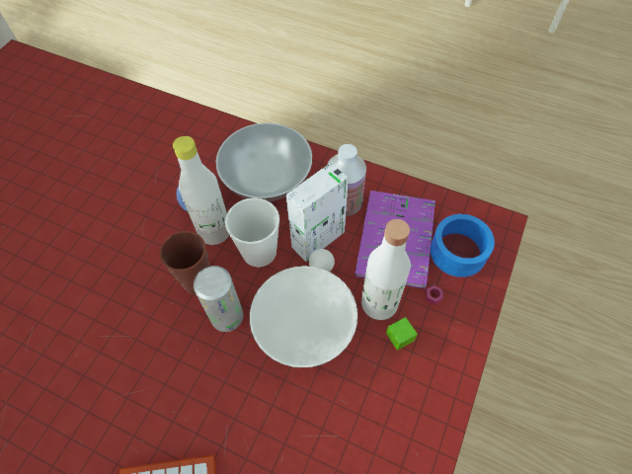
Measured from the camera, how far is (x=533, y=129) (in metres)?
1.880

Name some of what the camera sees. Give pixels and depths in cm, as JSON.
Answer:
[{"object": "bowl", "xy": [303, 316], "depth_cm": 81.3}, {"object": "bottle", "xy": [200, 194], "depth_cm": 76.4}, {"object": "ball", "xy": [322, 260], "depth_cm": 82.3}, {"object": "cup", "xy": [184, 257], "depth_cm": 82.0}]

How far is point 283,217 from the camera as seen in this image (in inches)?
36.03

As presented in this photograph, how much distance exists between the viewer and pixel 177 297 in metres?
0.837

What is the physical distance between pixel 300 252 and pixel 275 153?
0.750ft

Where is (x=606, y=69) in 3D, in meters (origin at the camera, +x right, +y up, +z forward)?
(1.180, 0.679, 2.040)

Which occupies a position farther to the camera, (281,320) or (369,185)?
(369,185)

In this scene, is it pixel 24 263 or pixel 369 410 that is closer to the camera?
pixel 369 410

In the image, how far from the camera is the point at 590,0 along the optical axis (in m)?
2.270

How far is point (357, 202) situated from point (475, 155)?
1081mm

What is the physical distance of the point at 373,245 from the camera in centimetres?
86.9

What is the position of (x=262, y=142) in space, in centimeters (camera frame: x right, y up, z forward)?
(-10.4, 18.3, 97.3)

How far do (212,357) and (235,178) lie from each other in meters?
0.339

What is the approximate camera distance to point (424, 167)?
1796mm

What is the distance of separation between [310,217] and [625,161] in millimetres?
1541

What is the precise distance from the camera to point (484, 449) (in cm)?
131.6

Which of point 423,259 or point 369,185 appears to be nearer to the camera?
point 423,259

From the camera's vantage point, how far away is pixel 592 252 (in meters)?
1.611
